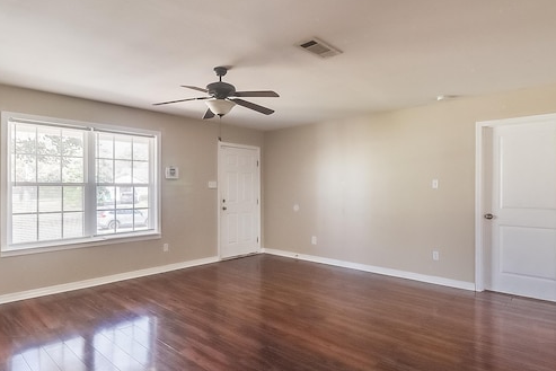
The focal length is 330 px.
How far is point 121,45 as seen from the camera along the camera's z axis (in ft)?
8.89

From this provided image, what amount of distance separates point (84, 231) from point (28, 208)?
0.68 metres

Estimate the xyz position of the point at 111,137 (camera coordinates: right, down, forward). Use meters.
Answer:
(-2.34, -0.67, 4.58)

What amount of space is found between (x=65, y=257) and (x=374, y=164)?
14.7ft

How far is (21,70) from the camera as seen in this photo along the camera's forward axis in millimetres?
3246

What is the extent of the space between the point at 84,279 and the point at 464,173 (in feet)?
16.8

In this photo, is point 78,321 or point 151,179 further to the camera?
point 151,179

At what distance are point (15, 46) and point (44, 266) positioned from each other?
99.4 inches

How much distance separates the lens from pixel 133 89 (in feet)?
12.7

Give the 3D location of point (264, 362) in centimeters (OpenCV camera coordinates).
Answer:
(-10, 130, 237)

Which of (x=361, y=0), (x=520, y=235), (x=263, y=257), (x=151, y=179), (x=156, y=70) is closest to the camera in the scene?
(x=361, y=0)

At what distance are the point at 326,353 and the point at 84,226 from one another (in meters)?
3.54

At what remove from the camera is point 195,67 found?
317cm

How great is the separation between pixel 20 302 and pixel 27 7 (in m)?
3.13

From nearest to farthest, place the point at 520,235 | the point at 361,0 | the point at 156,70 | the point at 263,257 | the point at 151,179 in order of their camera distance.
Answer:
the point at 361,0, the point at 156,70, the point at 520,235, the point at 151,179, the point at 263,257

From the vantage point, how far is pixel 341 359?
2.42 meters

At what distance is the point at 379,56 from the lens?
2.94 metres

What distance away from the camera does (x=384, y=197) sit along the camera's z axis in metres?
4.99

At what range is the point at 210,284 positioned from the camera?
4.35m

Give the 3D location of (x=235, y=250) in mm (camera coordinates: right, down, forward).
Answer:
(-810, 1233, 6102)

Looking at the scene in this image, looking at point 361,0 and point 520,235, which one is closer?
point 361,0

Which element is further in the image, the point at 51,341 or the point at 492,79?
the point at 492,79

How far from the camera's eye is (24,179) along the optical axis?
3825mm
